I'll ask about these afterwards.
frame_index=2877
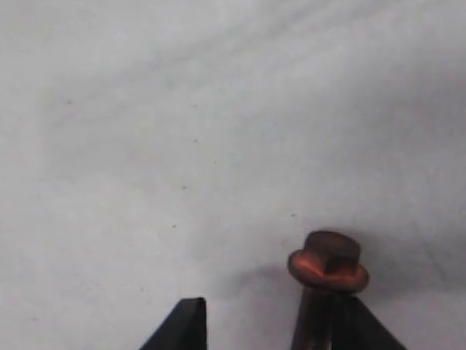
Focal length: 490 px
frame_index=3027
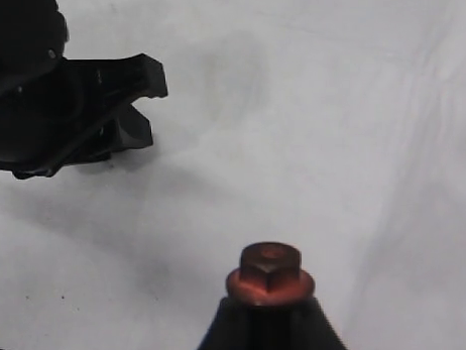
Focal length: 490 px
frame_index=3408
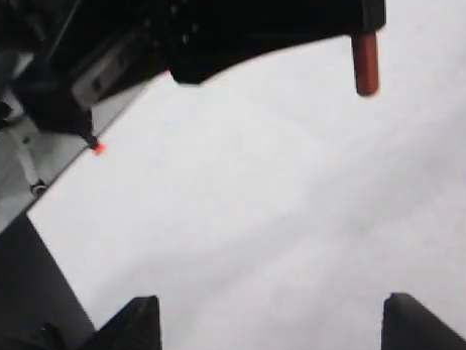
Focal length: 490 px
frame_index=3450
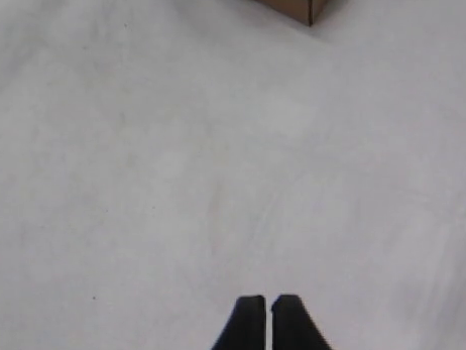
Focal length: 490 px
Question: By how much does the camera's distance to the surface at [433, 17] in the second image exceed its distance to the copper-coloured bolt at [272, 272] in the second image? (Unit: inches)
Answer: 11.2 in

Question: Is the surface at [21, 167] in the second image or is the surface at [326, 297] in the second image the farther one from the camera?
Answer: the surface at [326, 297] in the second image

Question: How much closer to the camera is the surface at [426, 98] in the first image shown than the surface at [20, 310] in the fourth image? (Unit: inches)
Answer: 8.7 in

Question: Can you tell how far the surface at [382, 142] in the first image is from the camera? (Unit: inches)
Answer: 4.9 in

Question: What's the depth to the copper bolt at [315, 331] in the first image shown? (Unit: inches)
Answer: 5.1 in

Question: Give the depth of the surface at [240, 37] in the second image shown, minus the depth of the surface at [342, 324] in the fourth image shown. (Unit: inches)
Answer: 3.2 in

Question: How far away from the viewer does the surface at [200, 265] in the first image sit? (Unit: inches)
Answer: 5.5 in

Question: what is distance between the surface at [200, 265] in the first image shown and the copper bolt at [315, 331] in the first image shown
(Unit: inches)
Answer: 1.4 in

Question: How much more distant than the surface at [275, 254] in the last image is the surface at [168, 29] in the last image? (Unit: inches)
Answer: 2.1 in

